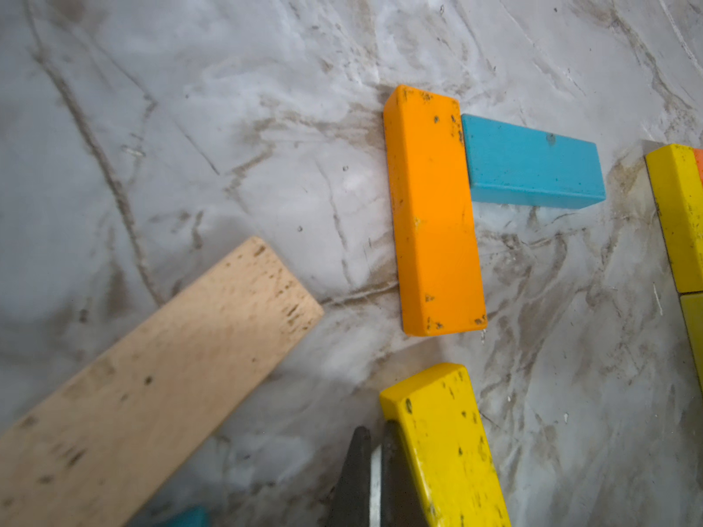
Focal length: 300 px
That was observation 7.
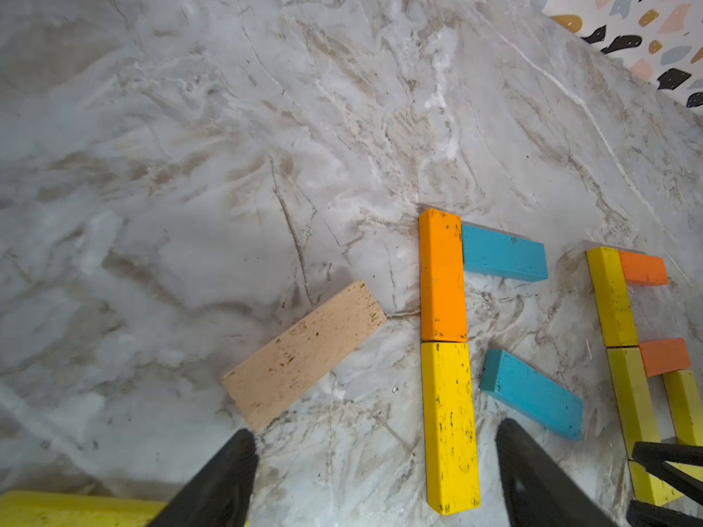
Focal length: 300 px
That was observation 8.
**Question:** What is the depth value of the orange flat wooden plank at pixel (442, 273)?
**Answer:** 0.201 m

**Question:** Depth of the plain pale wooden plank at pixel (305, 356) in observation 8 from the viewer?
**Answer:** 0.156 m

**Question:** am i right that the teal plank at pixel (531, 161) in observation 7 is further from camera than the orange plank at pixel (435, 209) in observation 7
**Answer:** yep

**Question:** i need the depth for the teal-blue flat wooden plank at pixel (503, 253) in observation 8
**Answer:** 0.227 m

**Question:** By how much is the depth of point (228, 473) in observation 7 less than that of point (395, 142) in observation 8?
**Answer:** 0.150 m

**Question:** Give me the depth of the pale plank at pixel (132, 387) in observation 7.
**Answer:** 0.068 m

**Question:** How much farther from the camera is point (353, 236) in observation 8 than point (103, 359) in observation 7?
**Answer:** 0.132 m

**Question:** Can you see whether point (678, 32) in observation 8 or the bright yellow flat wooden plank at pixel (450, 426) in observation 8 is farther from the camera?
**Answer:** point (678, 32) in observation 8

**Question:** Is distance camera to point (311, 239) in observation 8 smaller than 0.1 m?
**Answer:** nope

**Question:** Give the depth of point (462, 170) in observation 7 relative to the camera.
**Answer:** 0.114 m

